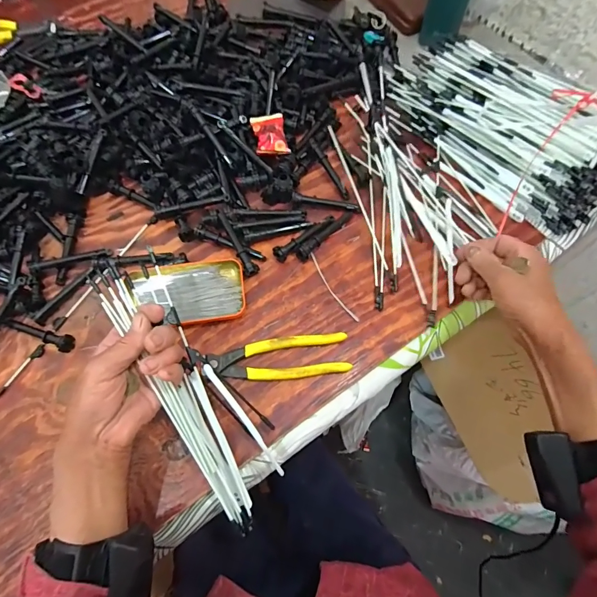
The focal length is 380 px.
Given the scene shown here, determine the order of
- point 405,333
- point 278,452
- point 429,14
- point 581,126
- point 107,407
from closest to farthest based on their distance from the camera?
point 107,407 < point 278,452 < point 405,333 < point 581,126 < point 429,14

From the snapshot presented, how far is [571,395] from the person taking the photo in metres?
0.35

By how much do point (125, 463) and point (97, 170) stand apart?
39.7 centimetres

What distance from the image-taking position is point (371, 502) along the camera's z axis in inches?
41.80

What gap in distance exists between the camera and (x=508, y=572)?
39.63 inches

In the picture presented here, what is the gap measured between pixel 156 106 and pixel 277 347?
1.345ft

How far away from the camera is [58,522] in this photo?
30.2 cm

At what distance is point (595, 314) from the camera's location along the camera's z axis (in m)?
0.85

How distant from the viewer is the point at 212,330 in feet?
1.48

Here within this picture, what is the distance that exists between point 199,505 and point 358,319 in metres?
0.27

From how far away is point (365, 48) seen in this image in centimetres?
66.5

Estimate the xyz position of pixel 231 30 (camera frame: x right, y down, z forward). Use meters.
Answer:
(-0.111, -0.433, 0.657)

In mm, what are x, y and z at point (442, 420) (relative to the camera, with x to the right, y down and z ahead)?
(355, 307, 924)

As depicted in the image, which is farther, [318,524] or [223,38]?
[223,38]

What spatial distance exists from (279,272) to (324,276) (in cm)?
5.8

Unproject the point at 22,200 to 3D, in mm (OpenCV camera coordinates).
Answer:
(-372, -129, 513)

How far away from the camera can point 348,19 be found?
69.1 cm

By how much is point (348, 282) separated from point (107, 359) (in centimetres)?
28.8

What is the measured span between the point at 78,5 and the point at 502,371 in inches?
44.00

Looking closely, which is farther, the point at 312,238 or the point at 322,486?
the point at 322,486

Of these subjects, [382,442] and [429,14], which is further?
[382,442]

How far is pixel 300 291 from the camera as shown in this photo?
474 mm

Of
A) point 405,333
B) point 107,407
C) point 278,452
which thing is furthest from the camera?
point 405,333
